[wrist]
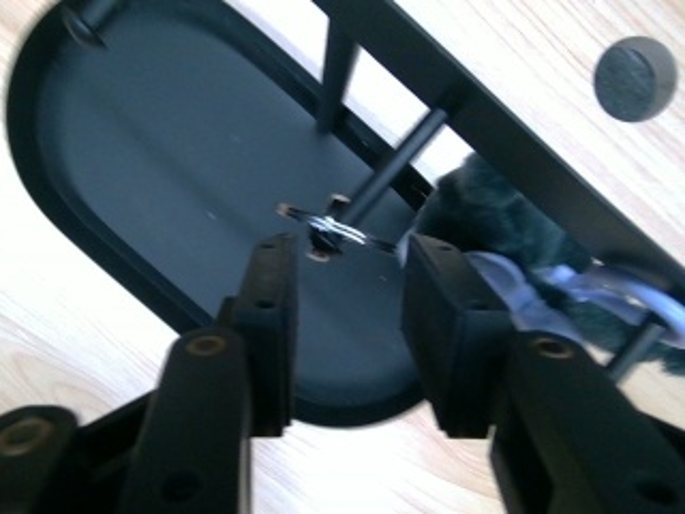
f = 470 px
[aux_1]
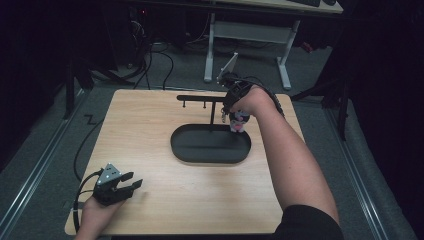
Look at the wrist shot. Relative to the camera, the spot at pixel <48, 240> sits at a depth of 0.273m.
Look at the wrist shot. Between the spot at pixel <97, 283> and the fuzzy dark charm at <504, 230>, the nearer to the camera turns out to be the fuzzy dark charm at <504, 230>.
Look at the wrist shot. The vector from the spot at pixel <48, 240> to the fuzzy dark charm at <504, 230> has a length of 0.264m.
